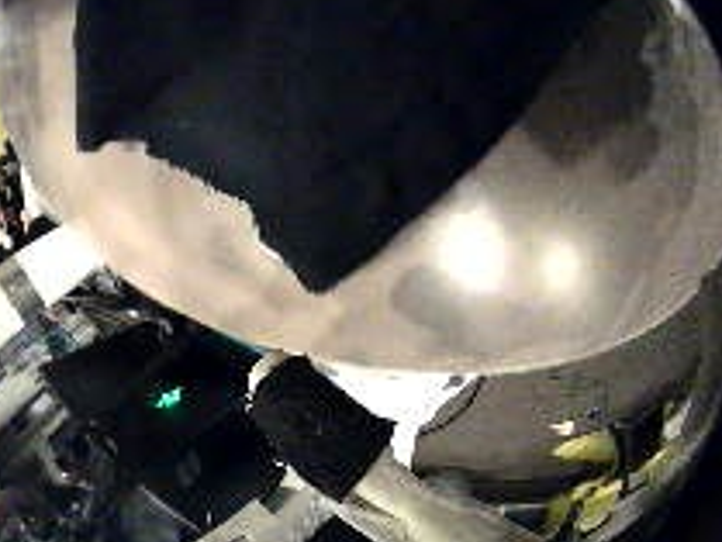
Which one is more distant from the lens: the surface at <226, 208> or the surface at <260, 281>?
the surface at <260, 281>
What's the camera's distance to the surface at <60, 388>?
approximately 7.0 inches
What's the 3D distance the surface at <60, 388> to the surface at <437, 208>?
approximately 18.0 inches
